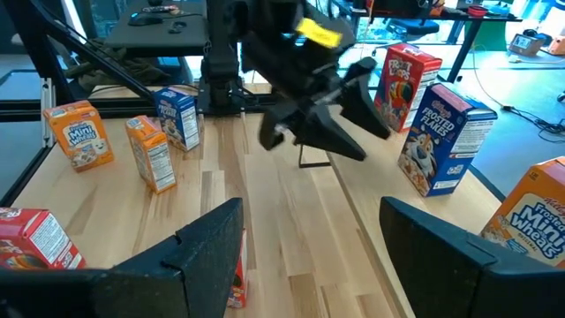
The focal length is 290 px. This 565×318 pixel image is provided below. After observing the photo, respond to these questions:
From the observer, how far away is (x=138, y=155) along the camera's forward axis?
20.14 inches

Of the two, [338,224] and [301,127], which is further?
[338,224]

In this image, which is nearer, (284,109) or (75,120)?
(284,109)

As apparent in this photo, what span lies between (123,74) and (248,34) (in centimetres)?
46.1

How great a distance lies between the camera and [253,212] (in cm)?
51.7

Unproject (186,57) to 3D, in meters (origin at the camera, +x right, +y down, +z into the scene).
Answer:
(-0.392, -0.390, 1.100)

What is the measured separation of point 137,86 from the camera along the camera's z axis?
0.678m

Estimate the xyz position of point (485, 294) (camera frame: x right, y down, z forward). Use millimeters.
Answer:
(39, 27, 56)

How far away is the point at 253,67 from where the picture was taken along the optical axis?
35.3 centimetres

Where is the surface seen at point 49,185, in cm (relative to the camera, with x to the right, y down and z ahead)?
(-44.9, 4.9, 53.2)

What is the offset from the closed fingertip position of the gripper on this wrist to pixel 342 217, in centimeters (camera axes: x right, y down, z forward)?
(9.0, 8.9, 41.4)

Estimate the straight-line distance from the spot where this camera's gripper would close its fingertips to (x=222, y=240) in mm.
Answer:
40

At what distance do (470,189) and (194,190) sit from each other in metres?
0.458

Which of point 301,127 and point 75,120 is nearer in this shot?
point 301,127

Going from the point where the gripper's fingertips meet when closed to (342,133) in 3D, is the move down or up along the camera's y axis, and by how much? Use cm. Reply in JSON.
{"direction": "up", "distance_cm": 4.5}

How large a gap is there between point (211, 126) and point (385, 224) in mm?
666

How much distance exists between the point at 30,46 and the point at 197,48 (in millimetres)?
496

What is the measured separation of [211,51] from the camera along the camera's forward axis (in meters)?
0.639

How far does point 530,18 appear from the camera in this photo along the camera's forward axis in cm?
424.9

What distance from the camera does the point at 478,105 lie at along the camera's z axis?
0.299 meters

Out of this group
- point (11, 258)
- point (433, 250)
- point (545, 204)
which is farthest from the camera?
point (11, 258)

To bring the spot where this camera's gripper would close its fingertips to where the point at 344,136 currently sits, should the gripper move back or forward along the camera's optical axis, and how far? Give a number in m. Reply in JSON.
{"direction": "forward", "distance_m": 0.191}

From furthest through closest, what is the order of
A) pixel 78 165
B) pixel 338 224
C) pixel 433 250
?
pixel 78 165 → pixel 338 224 → pixel 433 250

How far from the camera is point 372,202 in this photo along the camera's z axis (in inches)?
13.93

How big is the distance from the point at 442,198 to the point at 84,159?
2.062ft

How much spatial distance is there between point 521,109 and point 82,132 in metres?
3.633

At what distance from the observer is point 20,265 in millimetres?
348
